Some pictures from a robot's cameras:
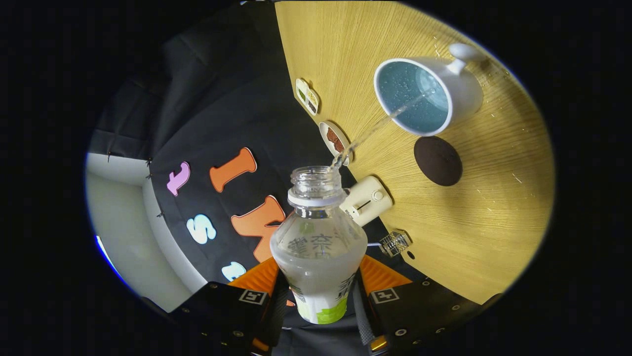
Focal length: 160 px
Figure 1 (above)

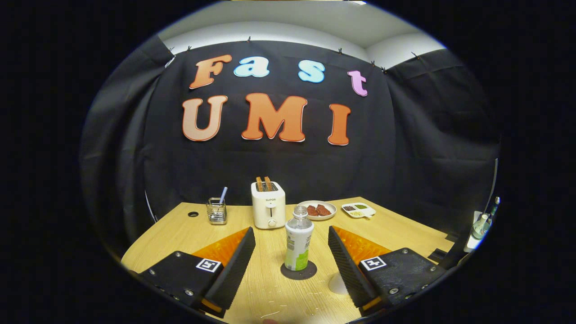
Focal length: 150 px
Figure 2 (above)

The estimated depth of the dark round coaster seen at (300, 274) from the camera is 26.7 centimeters.
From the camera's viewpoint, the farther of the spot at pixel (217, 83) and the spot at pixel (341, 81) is the spot at pixel (341, 81).
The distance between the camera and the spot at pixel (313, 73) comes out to 77.1 centimeters.
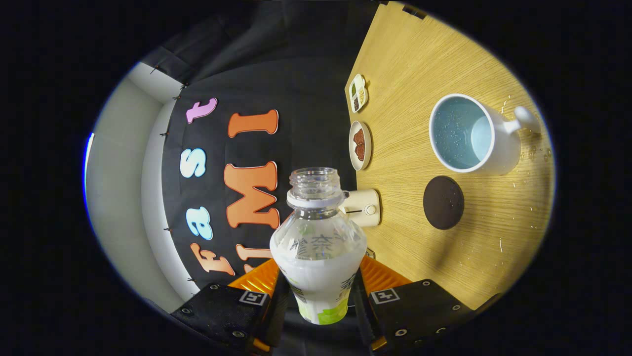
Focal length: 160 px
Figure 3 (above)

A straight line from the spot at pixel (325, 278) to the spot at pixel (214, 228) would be 89.0 centimeters long.
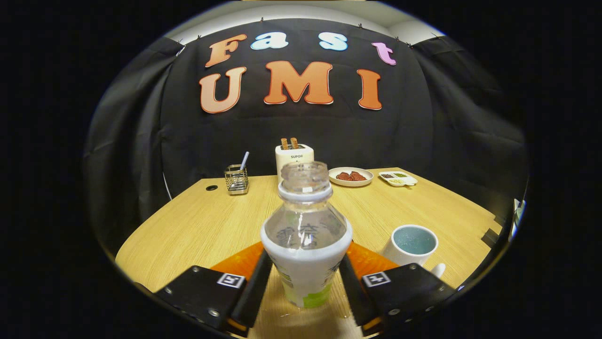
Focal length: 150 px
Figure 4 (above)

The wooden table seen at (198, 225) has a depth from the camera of 29.2 centimeters.
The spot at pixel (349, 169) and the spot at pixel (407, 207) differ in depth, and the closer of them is the spot at pixel (407, 207).
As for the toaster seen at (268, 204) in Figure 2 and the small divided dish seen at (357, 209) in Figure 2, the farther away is the small divided dish.
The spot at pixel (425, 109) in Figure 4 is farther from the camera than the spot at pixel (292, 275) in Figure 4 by 66.2 centimeters.
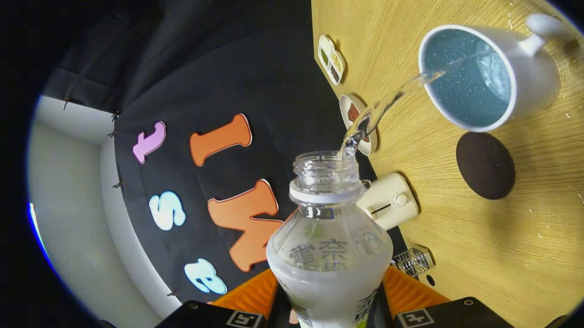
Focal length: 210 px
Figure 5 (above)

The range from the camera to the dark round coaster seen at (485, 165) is 16.5 centimeters.
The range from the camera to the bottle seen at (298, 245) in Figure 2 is 24.2 centimeters.
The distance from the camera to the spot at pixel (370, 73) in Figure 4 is 64.4 centimeters.
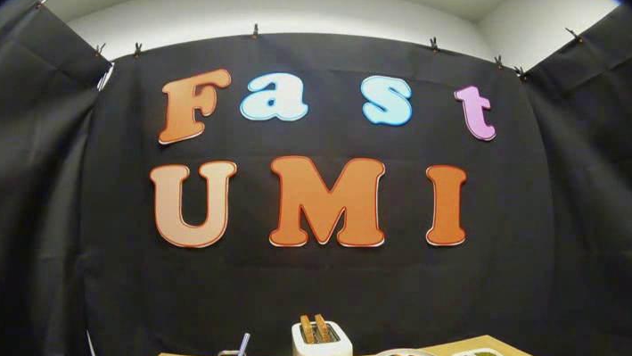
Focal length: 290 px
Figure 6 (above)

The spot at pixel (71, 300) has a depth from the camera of 59.2 centimeters.
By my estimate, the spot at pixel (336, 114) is 96.1 centimeters from the camera.
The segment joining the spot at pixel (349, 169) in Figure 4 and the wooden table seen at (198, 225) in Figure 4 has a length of 61.9 centimeters.
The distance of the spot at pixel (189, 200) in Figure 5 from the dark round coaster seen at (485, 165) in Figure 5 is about 96.1 centimeters.
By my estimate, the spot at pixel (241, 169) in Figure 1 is 76.0 centimeters from the camera.
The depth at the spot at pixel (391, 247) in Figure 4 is 14.3 centimeters.
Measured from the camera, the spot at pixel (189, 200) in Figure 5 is 82.7 centimeters away.
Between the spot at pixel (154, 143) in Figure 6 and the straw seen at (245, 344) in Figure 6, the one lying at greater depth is the spot at pixel (154, 143) in Figure 6.
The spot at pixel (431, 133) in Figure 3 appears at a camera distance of 12.2 centimeters.
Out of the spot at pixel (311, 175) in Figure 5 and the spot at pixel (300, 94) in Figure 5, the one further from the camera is the spot at pixel (300, 94) in Figure 5.
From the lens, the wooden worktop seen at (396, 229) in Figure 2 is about 43.3 centimeters away.
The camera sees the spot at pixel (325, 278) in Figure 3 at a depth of 7.8 centimeters.
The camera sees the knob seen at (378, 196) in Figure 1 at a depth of 39.6 centimeters.
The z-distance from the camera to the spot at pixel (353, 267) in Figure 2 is 6.5 centimeters.
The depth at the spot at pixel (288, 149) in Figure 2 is 78.1 centimeters.
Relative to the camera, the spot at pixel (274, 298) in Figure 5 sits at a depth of 8.9 centimeters.
